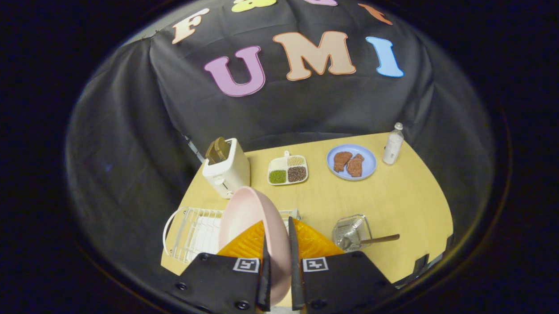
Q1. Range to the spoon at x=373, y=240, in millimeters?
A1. 206 mm

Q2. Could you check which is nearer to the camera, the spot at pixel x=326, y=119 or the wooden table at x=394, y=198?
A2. the wooden table at x=394, y=198

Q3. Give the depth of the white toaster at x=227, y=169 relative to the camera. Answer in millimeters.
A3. 433 mm

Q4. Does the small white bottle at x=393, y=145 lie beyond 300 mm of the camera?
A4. yes

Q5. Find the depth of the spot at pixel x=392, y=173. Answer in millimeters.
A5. 435 mm

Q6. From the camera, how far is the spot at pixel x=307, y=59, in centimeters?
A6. 50.9 cm

